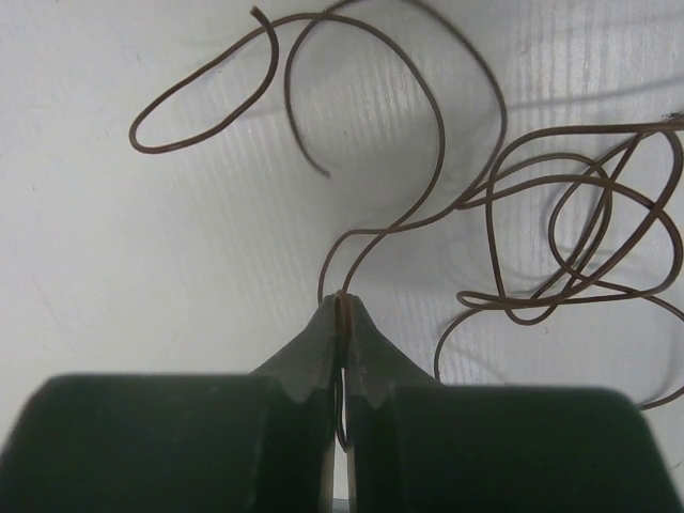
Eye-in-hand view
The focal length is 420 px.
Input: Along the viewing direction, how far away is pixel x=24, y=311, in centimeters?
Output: 24.2 cm
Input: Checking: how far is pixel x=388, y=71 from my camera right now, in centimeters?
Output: 14.8 cm
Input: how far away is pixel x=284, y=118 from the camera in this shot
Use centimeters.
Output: 16.3 cm
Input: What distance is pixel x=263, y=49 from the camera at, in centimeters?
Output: 15.5 cm
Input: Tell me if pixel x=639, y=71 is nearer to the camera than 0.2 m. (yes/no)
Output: Yes
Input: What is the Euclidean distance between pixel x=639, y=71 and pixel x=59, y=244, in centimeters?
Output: 26.2 cm
